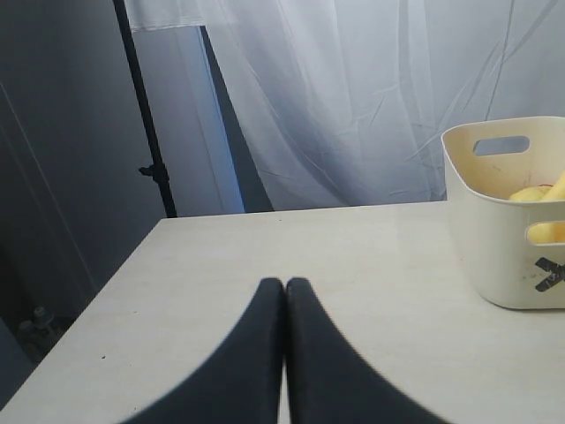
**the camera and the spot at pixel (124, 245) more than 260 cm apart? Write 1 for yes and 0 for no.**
0

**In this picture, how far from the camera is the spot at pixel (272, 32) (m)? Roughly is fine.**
From where the picture was taken, the spot at pixel (272, 32) is about 0.88 m away.

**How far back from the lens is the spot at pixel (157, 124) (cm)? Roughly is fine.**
From the viewpoint of this photo, the spot at pixel (157, 124) is 113 cm away.

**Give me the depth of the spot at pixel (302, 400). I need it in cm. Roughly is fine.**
Along the camera's viewing axis, the spot at pixel (302, 400) is 7 cm out.

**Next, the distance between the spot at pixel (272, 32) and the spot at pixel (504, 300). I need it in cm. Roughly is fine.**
In the real scene, the spot at pixel (272, 32) and the spot at pixel (504, 300) are separated by 65 cm, point to point.

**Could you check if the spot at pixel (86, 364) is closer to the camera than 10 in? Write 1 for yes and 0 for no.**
0

